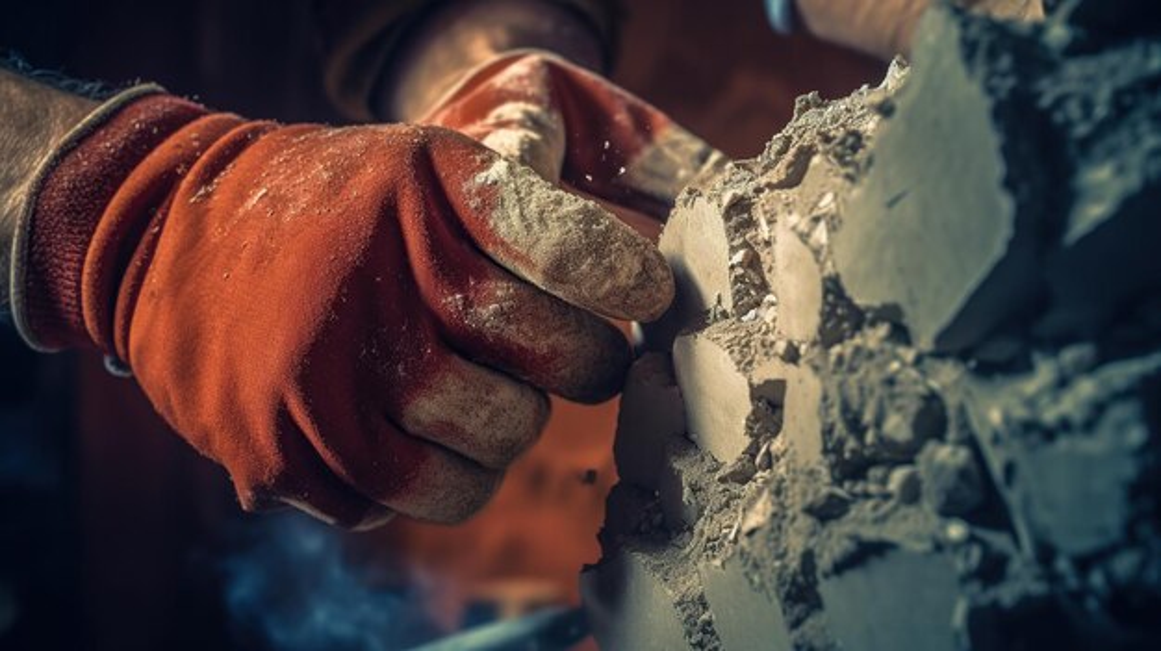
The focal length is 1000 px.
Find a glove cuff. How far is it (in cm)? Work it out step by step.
Location: (80, 210)
Edge pixels: (21, 334), (143, 86)
Apparent size = √((143 - 21)² + (334 - 86)²) = 276 px
Actual size ≈ 9.3 cm
Distance from the camera = focal length · actual size / apparent size = 1000 · 9.3 / 276 = 33.7 cm
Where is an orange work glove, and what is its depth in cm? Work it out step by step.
Location: (331, 297)
Edge pixels: (19, 230), (625, 364)
Apparent size = √((625 - 19)² + (364 - 230)²) = 621 px
Actual size ≈ 19.3 cm
Distance from the camera = focal length · actual size / apparent size = 1000 · 19.3 / 621 = 31.1 cm
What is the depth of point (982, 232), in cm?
19.5
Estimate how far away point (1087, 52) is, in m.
0.201
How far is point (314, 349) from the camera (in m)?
0.292
